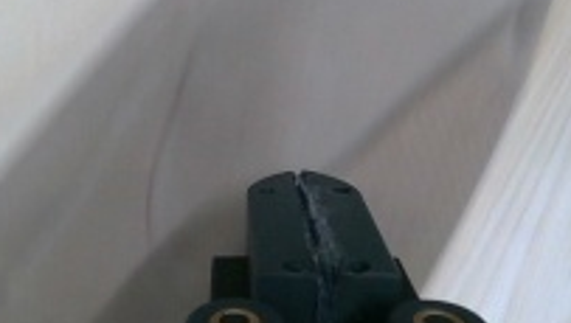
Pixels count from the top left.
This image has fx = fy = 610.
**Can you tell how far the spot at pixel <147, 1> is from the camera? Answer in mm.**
146 millimeters

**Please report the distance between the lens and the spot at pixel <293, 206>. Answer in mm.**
97 millimeters

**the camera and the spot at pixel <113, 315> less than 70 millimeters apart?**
Nope

